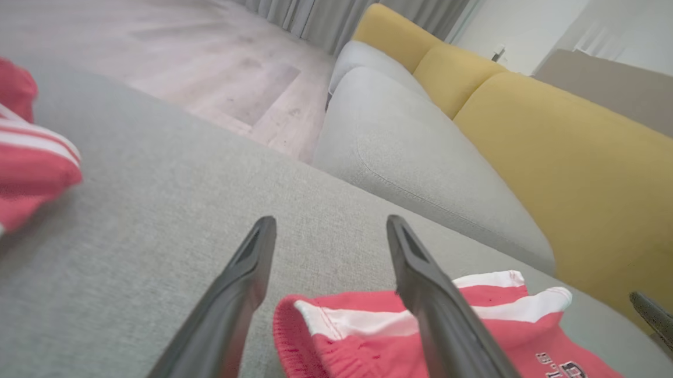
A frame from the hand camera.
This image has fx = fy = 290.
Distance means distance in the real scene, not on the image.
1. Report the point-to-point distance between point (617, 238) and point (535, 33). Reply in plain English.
About 162.8 cm, straight-line.
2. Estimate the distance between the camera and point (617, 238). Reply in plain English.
Roughly 59.3 cm.
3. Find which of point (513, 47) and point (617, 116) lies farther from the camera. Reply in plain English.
Point (513, 47) is farther.
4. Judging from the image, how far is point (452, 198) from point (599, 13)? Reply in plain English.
The distance is about 162.3 cm.
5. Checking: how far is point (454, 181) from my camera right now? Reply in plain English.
Depth: 60.7 cm.
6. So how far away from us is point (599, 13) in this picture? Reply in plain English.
Around 139.6 cm.
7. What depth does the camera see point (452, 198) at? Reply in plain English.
Maybe 56.7 cm.
